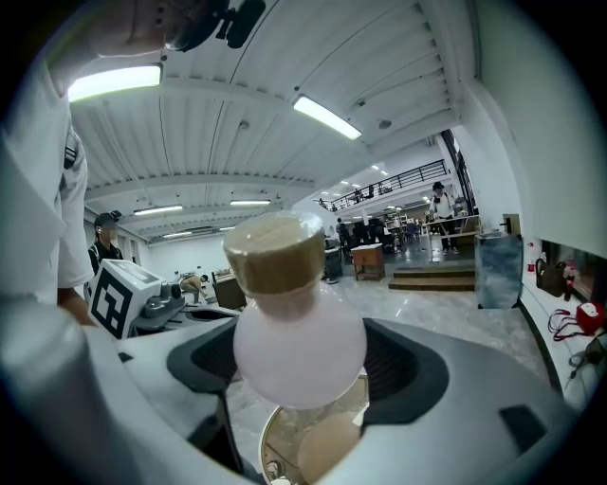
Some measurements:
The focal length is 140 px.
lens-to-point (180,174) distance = 6.5 feet
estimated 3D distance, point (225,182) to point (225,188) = 2.2 feet
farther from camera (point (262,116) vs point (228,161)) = Point (228,161)
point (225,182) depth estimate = 8.2 feet
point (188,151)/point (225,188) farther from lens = Point (225,188)
